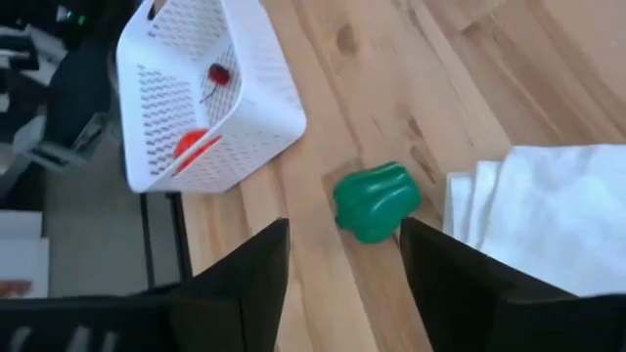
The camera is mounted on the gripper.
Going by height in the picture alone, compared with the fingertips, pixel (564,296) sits lower.
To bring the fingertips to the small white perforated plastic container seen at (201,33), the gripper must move 14.2 centimeters to the left, 8.2 centimeters up and 29.0 centimeters forward.
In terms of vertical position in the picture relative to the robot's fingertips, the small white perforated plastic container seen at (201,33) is further up.
